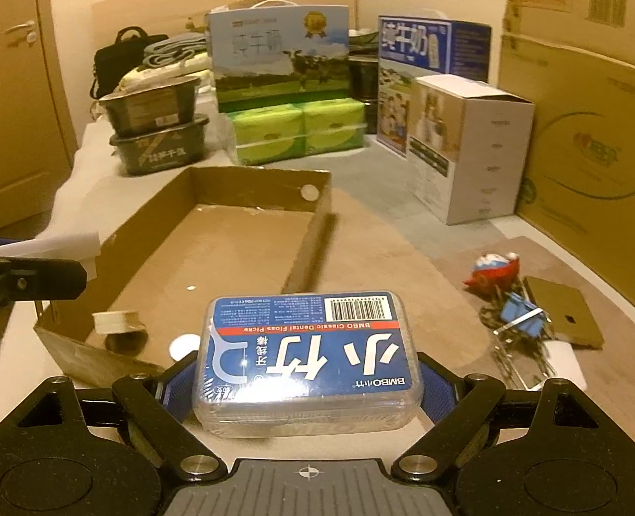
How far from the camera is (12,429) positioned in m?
0.052

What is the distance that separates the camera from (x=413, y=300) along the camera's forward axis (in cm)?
38.1

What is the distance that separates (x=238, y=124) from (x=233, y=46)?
0.509 ft

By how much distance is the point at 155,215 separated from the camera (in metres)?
0.446

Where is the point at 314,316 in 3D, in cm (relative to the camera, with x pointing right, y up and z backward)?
(-0.1, -2.1, -13.3)

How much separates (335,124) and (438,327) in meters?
0.482

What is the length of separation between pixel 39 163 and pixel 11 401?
176.6 cm

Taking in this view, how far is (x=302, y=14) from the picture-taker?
59.9cm

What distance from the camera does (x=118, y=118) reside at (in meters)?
0.612

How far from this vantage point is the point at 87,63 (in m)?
1.338

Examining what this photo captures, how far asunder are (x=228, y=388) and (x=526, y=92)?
1.785 ft

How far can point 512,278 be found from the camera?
0.365m

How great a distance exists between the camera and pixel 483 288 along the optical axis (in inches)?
14.70

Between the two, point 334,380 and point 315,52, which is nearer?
point 334,380

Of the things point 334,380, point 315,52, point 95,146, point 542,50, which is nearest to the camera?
point 334,380

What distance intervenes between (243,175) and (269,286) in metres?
0.191

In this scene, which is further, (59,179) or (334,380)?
(59,179)

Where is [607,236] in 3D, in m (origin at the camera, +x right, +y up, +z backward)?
(0.376, 0.031, -0.375)

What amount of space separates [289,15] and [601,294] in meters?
0.685

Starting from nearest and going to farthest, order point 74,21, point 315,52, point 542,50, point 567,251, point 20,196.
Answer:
point 542,50 < point 567,251 < point 315,52 < point 74,21 < point 20,196

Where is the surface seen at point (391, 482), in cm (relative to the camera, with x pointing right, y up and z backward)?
(1.2, -3.7, -5.3)

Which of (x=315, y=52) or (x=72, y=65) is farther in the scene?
(x=72, y=65)

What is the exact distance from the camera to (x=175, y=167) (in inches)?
27.56
